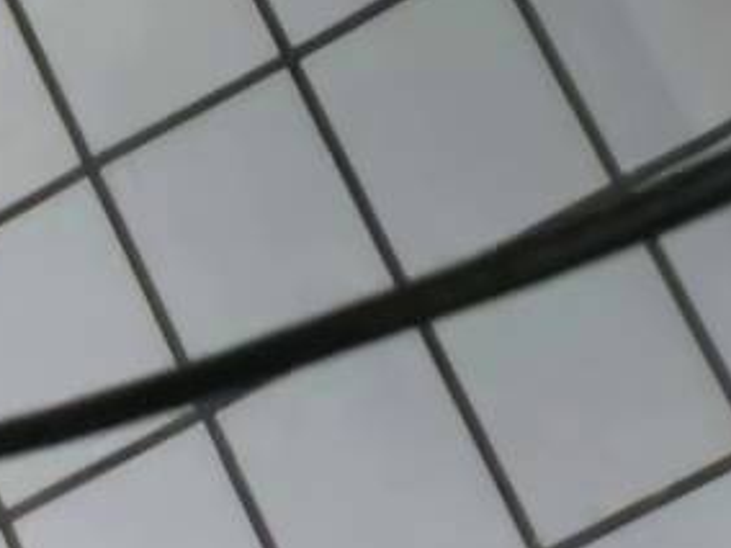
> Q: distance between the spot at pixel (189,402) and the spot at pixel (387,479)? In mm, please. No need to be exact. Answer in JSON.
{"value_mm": 40}
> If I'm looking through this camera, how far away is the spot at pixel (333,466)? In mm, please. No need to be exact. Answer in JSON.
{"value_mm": 276}
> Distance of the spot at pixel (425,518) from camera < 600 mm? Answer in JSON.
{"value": true}
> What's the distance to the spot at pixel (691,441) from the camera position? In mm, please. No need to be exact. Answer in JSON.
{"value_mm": 260}
